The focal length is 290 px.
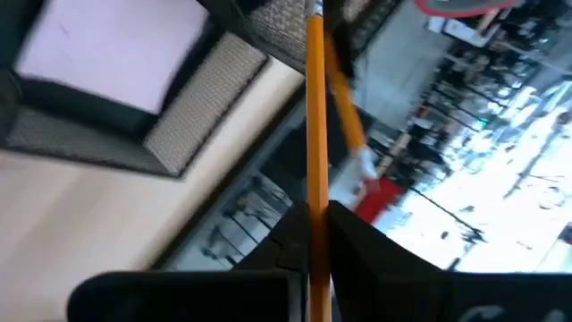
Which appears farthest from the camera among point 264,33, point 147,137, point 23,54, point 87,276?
point 87,276

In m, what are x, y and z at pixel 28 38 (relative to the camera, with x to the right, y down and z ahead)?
(-0.112, -0.053, 0.124)

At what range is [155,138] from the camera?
0.708 feet

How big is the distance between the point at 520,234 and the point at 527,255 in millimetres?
237

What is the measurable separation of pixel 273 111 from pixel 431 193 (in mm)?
3920

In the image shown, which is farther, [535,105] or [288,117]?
[535,105]

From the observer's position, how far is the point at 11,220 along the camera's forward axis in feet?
0.58

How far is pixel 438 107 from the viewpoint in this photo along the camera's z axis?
4077 millimetres

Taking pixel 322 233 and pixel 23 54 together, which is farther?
pixel 23 54

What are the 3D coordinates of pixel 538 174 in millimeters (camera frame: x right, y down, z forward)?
(3151, 163, 3571)

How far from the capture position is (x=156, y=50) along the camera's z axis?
0.17 m

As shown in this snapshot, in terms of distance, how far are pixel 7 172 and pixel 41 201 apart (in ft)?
0.12

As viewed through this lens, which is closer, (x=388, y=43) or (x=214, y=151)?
(x=214, y=151)

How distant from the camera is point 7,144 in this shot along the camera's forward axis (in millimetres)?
141

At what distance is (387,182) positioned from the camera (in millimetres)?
2245

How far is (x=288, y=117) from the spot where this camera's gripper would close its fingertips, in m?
0.25

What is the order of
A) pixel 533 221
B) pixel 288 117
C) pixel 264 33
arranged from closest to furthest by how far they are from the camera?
pixel 264 33 → pixel 288 117 → pixel 533 221

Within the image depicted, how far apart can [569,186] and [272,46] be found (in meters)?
4.76

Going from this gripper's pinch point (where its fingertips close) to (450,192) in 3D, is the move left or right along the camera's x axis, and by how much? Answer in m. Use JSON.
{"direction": "right", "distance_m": 2.118}

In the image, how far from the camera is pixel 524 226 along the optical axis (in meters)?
3.47

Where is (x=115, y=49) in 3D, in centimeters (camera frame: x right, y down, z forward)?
(-9.3, -6.1, 15.4)

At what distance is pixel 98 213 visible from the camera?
23.0cm

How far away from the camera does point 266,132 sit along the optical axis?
1.135ft

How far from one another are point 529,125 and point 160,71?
4.77 m

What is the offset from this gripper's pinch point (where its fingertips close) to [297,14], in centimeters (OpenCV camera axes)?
(-0.5, -10.2, 5.4)

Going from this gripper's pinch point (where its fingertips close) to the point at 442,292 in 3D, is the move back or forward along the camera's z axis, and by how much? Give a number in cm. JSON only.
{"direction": "back", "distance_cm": 7.5}

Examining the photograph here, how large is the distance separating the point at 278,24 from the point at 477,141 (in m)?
4.44
